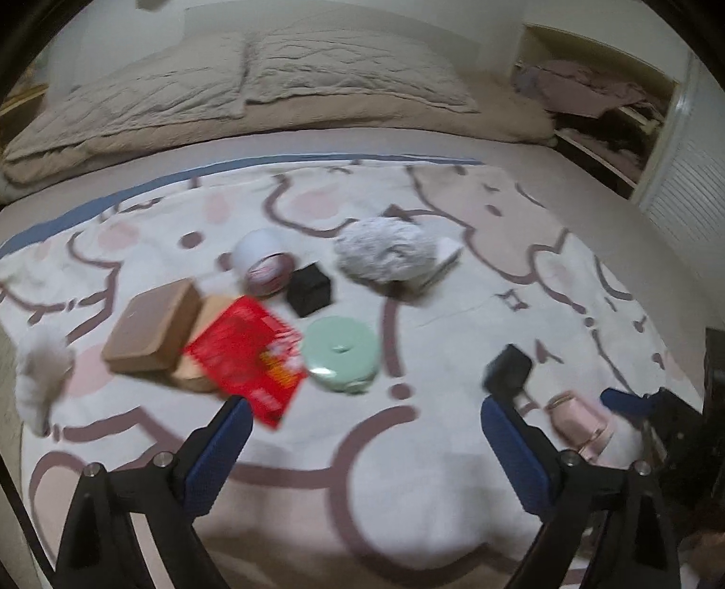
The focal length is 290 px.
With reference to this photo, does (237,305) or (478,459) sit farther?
(237,305)

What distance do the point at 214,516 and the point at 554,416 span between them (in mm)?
216

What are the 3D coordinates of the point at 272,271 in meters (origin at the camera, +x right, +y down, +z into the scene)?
(-0.060, -0.016, 0.189)

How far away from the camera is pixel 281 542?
9.5 centimetres

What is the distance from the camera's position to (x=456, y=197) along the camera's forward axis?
353 millimetres

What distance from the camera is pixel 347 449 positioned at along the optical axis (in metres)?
0.136

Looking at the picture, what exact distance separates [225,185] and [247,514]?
0.303 m

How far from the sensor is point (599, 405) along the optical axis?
13.8 cm

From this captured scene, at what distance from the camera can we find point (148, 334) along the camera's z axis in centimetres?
13.6

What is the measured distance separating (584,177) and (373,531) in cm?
114.1

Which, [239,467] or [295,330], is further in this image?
[295,330]

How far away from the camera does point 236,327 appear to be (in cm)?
15.4

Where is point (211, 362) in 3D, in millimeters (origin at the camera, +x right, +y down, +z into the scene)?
(-77, 33, 131)

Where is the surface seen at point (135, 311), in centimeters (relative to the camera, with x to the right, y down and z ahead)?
(-15.8, 0.8, 15.8)

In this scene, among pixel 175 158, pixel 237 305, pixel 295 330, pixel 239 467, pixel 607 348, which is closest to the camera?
pixel 239 467

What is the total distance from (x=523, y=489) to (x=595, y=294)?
0.309 meters

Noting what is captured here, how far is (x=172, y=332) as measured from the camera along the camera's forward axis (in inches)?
5.49

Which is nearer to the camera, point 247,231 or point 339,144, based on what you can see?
point 247,231

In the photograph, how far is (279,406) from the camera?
14.4cm

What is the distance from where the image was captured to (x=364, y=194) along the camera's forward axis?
0.305 m

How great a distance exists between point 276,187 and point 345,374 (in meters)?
0.226

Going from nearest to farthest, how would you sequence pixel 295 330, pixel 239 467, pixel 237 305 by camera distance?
pixel 239 467, pixel 237 305, pixel 295 330

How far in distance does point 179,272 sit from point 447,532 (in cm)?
26.0
